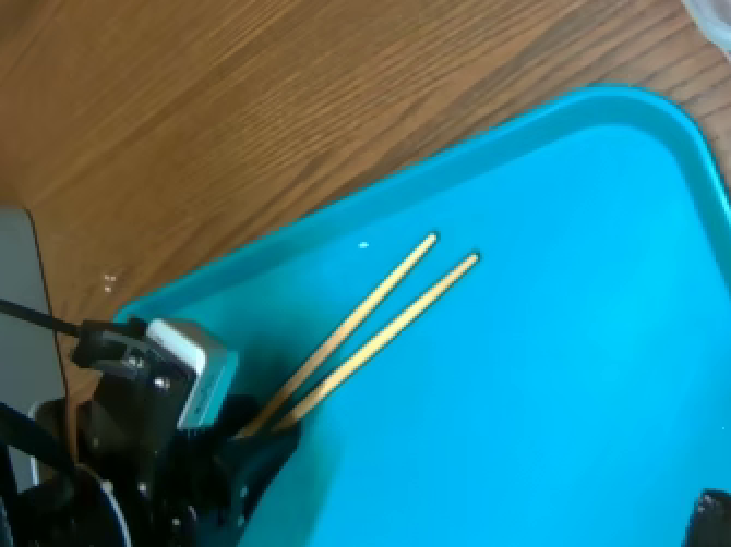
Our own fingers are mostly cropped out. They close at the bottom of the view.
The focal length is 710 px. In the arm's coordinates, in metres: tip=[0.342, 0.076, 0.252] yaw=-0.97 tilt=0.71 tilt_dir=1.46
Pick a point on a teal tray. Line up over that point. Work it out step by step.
Teal tray: at (583, 393)
Where the gripper would land: (665, 355)
Error right in the image ≈ -0.035 m
Error up in the image ≈ -0.020 m
Image right, in the arm's axes = (cos(yaw), sin(yaw)) = (cos(-0.97), sin(-0.97)) = (0.565, -0.825)
Image up, in the arm's axes = (-sin(yaw), cos(yaw)) = (0.825, 0.565)
Move = error right × image right + error up × image up = -0.035 × (0.565, -0.825) + (-0.020) × (0.825, 0.565) = (-0.036, 0.018) m
New position = tip + move = (0.342, 0.076) + (-0.036, 0.018) = (0.306, 0.094) m
Distance to move = √((-0.036)² + 0.018²) = 0.040 m
Lined up already (within 0.02 m)? 0.040 ≥ 0.02, so no
